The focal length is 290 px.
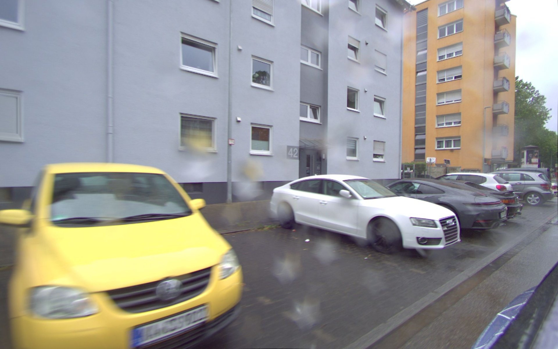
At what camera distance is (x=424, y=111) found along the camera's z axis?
1516 inches

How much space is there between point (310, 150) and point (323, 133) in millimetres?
1307

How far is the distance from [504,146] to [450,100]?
33.0 feet

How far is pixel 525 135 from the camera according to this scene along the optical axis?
49.7 metres

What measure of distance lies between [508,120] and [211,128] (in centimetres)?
4514

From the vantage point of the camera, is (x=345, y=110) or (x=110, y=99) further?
(x=345, y=110)

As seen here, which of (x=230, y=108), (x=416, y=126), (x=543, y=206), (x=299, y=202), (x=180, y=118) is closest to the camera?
(x=299, y=202)

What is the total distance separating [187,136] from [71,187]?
7297mm

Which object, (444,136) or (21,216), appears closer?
(21,216)

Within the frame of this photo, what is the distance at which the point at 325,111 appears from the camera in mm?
15228

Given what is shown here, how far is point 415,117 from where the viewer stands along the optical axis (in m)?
39.3

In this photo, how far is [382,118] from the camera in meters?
18.5

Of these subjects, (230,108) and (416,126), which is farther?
(416,126)

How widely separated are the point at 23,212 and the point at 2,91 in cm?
704

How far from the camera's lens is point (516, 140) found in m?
40.5

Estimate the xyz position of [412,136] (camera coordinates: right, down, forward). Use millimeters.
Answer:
(18824, -4505, 39494)

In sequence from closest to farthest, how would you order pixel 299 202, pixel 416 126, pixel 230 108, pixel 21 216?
pixel 21 216, pixel 299 202, pixel 230 108, pixel 416 126

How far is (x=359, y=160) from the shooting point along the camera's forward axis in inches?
664

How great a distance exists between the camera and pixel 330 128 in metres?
15.2

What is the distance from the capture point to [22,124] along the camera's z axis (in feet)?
24.5

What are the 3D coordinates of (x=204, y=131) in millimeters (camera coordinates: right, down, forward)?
(-2656, -1444, 10835)

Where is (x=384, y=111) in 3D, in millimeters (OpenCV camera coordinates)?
(7095, -3726, 18774)

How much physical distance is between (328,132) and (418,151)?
29114mm
